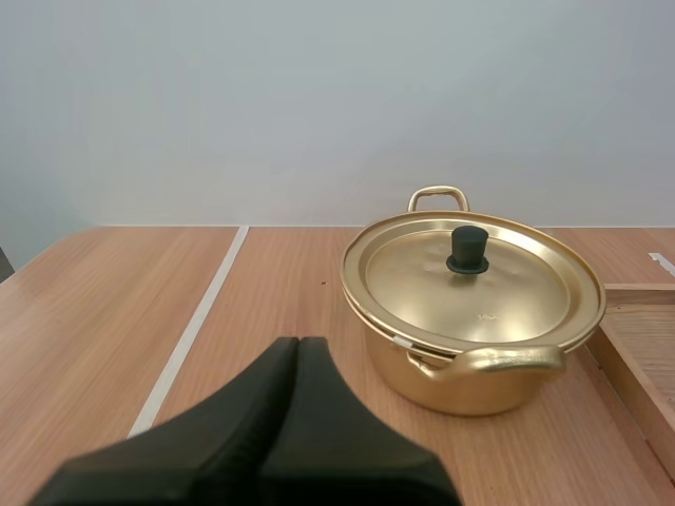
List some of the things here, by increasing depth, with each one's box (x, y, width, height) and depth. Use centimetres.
- gold metal pot: [341, 186, 264, 229]; 24.3 cm
- wooden tray: [587, 284, 88, 196]; 30.3 cm

